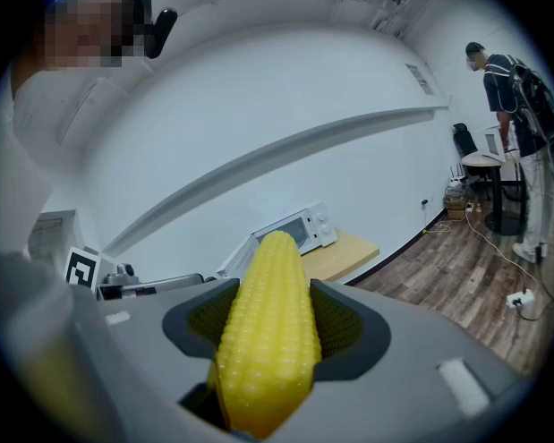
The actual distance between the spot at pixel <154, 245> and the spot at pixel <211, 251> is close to 71.9 cm.
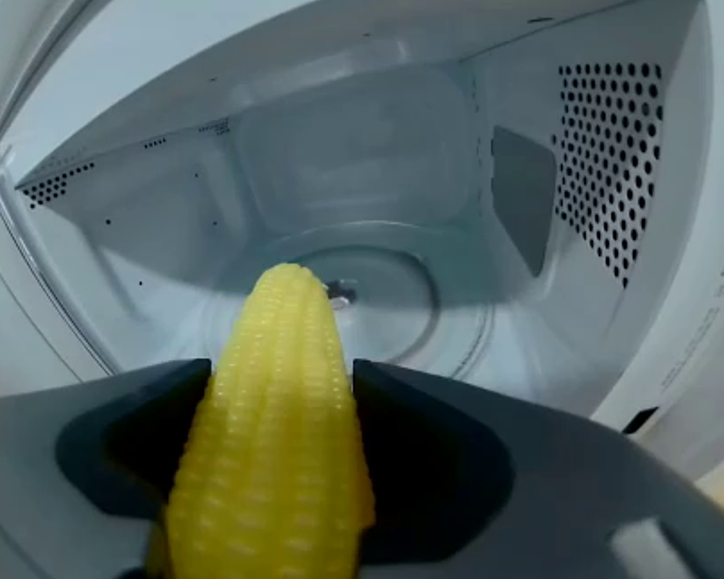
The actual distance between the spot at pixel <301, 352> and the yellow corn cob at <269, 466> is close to 4.1 cm.
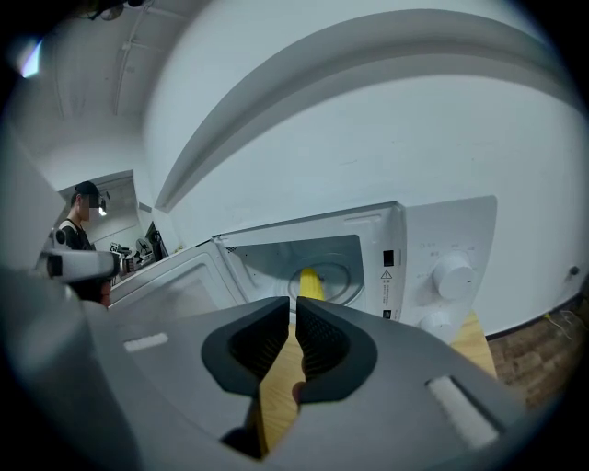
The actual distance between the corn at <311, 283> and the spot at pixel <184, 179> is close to 143.4 cm.
